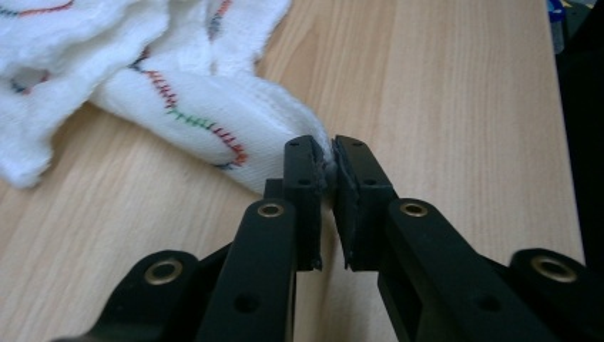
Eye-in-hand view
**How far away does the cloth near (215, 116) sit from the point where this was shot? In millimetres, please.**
Roughly 106 millimetres

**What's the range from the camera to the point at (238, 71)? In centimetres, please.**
Roughly 13.6 centimetres

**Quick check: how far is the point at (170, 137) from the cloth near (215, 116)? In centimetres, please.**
Roughly 2.0 centimetres

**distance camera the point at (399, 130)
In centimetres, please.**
Roughly 13.4 centimetres

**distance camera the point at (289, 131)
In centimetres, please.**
Roughly 9.9 centimetres

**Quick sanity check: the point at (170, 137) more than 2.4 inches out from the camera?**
Yes

